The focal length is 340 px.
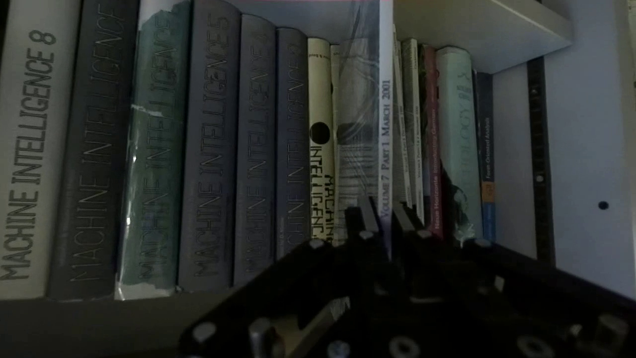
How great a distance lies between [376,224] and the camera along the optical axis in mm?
135

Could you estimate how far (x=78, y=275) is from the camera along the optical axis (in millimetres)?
240

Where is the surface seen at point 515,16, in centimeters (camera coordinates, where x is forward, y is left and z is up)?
(30.9, -18.4, 14.7)

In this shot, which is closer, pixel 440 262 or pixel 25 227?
pixel 440 262

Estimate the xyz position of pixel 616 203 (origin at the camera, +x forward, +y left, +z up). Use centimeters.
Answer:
(31.4, -28.1, -2.3)

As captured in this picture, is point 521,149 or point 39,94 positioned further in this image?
point 521,149

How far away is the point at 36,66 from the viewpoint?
0.809ft

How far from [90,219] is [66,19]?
15.3 centimetres

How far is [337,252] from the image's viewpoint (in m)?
0.125

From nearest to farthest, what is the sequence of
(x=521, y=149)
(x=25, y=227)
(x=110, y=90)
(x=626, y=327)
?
(x=626, y=327), (x=25, y=227), (x=110, y=90), (x=521, y=149)

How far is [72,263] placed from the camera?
0.783 feet

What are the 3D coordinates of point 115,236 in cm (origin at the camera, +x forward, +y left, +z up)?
(25.4, 14.7, -4.4)

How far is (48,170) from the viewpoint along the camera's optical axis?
24.4 cm

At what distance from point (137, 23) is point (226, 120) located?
0.103 metres

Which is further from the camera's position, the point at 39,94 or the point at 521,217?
the point at 521,217

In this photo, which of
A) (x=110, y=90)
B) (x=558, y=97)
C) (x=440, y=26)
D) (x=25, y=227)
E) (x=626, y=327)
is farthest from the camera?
(x=558, y=97)

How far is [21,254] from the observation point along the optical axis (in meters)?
0.232

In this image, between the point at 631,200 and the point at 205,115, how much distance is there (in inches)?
15.13

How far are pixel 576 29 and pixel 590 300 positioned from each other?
0.379 meters

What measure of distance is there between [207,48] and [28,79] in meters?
0.130

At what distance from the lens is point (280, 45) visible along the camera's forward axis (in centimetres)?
33.5

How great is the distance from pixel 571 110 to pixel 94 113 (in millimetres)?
441

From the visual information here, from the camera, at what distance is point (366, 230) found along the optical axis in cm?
12.7
